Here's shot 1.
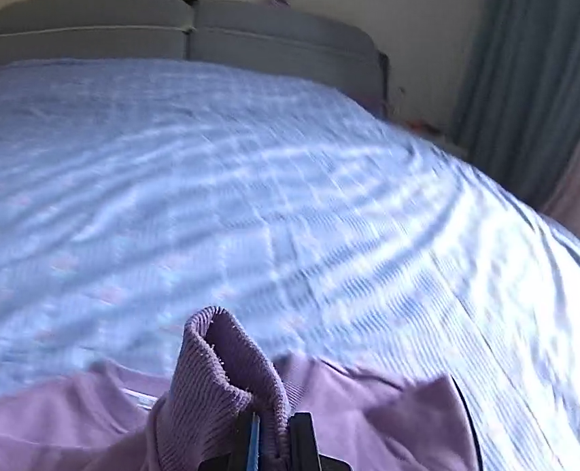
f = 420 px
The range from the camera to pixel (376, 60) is 1.88 m.
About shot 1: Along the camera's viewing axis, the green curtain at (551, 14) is 1.56 m out.
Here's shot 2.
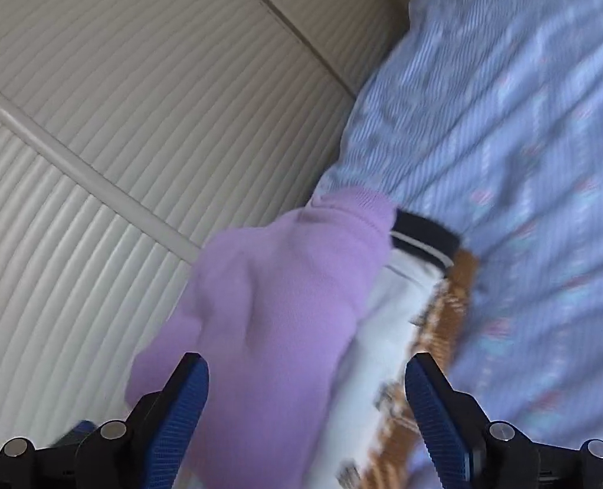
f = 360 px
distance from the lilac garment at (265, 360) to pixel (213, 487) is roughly 0.08 m
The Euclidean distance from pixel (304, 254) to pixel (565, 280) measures 0.18 m.
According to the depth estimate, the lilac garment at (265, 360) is 0.17 m from the camera.
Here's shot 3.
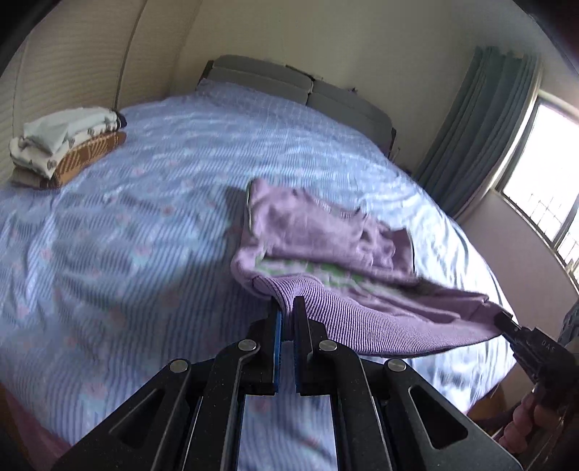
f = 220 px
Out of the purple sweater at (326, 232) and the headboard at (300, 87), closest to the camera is the purple sweater.
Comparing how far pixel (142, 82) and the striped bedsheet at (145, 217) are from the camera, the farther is pixel (142, 82).
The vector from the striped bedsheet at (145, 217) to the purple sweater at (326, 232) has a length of 0.26 m.
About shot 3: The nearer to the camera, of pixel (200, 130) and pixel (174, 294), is pixel (174, 294).
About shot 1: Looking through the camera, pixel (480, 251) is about 0.60 m away.
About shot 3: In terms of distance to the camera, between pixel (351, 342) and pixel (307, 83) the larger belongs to pixel (307, 83).
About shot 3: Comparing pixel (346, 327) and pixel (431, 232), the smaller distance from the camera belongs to pixel (346, 327).
